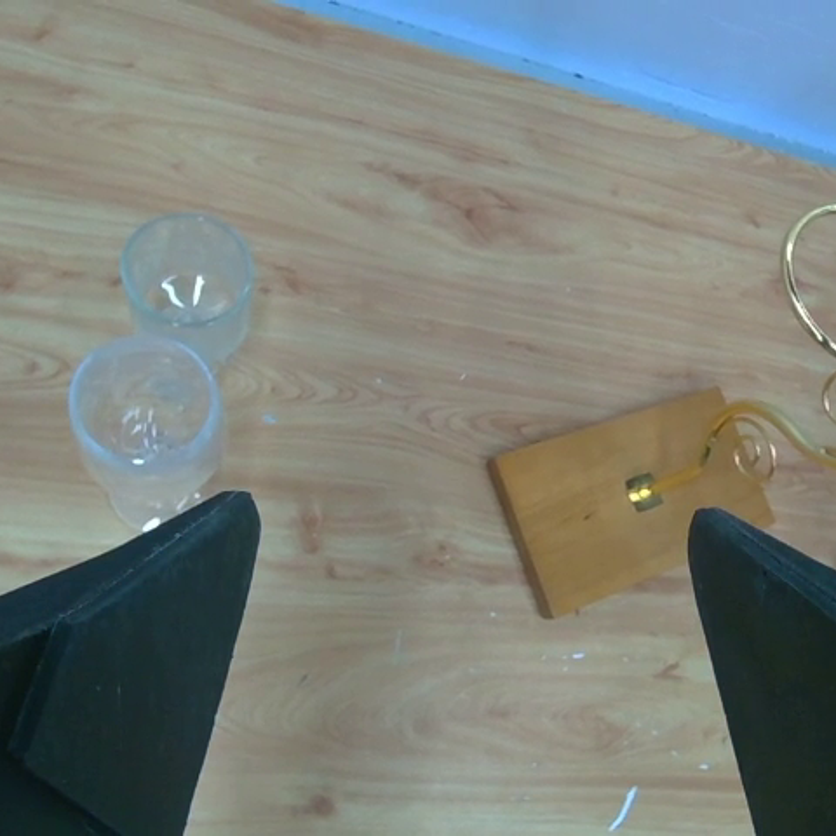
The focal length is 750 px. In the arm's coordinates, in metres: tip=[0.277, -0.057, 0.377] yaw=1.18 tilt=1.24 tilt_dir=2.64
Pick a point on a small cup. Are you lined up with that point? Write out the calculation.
Small cup: at (143, 391)
Going straight down, the gripper lands at: (290, 638)
Offset right in the image ≈ -0.090 m
Offset up in the image ≈ 0.092 m
Image right, in the arm's axes = (cos(yaw), sin(yaw)) = (cos(1.18), sin(1.18)) = (0.381, 0.925)
Image up, in the arm's axes = (-sin(yaw), cos(yaw)) = (-0.925, 0.381)
Move = offset right * image right + offset up * image up = -0.090 * (0.381, 0.925) + 0.092 * (-0.925, 0.381) = (-0.119, -0.048) m
Target = tip + move = (0.277, -0.057) + (-0.119, -0.048) = (0.158, -0.105) m
Distance to move = sqrt((-0.119)^2 + (-0.048)^2) = 0.128 m
Lined up (within 0.02 m)? 0.128 >= 0.02, so no
